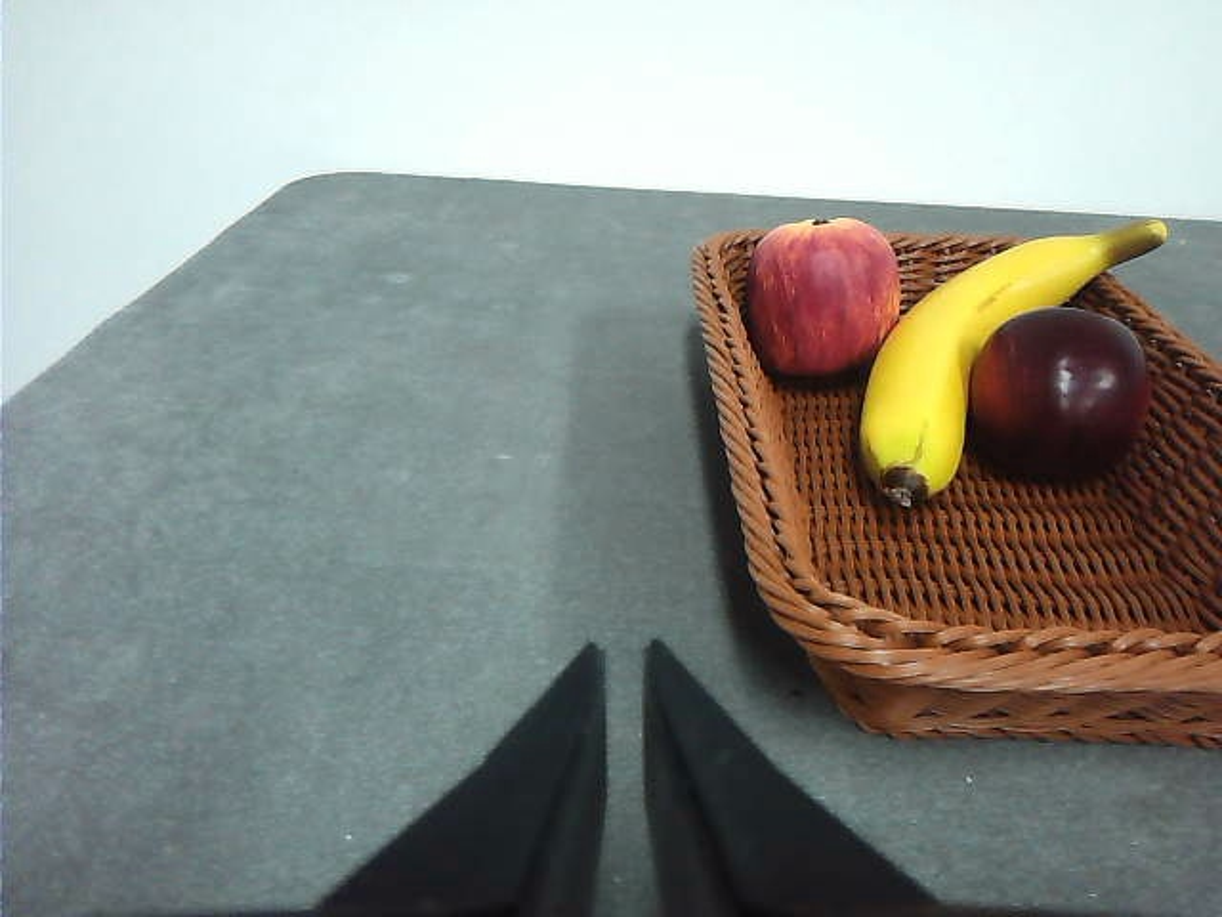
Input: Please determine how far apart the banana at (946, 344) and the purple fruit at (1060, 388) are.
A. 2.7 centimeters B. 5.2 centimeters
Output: B
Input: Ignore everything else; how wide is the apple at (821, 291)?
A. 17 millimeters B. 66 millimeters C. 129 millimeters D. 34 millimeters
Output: B
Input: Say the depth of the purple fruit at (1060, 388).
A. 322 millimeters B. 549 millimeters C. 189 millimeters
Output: A
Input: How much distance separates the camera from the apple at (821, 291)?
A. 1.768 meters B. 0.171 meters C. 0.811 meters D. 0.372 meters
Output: D
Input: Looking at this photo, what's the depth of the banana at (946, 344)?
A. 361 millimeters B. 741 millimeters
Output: A
